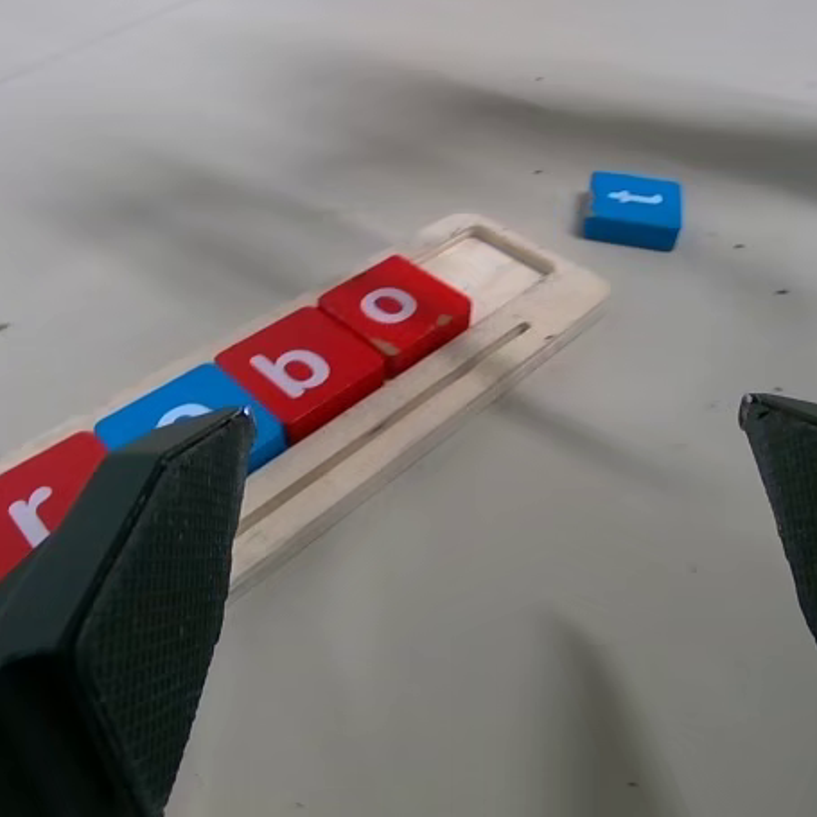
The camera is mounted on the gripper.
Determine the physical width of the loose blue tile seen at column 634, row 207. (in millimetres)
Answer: 33 mm, roughly.
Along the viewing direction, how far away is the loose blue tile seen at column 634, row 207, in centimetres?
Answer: Close to 23.6 cm.
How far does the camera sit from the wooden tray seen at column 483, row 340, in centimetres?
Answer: The wooden tray seen at column 483, row 340 sits about 19.5 cm away.
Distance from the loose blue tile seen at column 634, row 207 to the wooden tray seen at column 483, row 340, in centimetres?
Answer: ~8.2 cm
